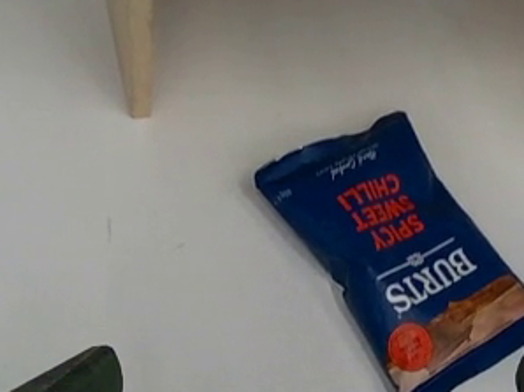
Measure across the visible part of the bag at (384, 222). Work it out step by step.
Real span ~ 19.0 cm
Edge pixels: (328, 139), (483, 370)
Span in the image = sqrt((483 - 328)**2 + (370 - 139)**2) = 278 px
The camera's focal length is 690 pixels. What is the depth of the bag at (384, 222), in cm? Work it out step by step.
Distance from the camera = focal length * real span / span in the image = 690 * 19.0 / 278 = 47.2 cm
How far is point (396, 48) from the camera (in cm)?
57.3
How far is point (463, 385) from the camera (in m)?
0.45
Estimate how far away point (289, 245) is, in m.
0.47
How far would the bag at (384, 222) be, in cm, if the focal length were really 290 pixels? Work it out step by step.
Distance from the camera = focal length * real span / span in the image = 290 * 19.0 / 278 = 19.8 cm
